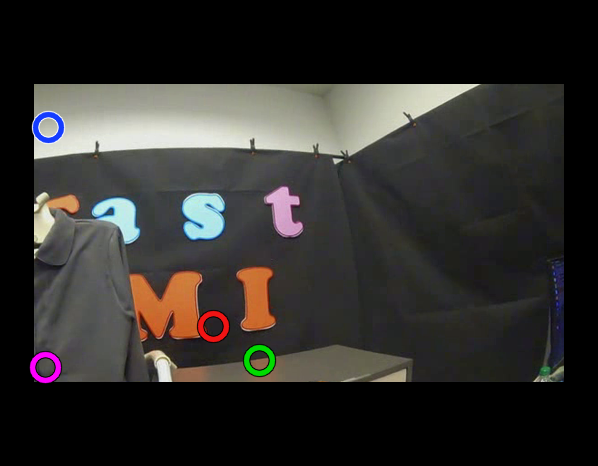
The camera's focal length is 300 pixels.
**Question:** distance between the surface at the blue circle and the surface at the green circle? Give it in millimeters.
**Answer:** 2394 mm

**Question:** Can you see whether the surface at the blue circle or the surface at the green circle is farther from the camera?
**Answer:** The surface at the blue circle

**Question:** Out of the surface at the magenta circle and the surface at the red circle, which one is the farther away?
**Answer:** The surface at the red circle

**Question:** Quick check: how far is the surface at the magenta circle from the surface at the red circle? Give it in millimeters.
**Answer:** 890 mm

